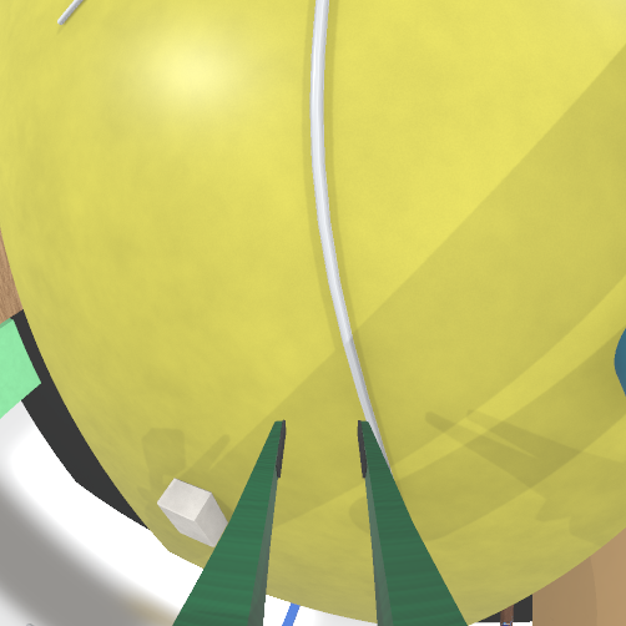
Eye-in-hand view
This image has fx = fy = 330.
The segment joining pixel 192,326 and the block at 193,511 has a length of 0.220 m.
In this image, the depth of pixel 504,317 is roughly 0.136 m.
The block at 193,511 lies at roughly 0.285 m from the camera.
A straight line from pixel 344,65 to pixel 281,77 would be 0.028 m long.
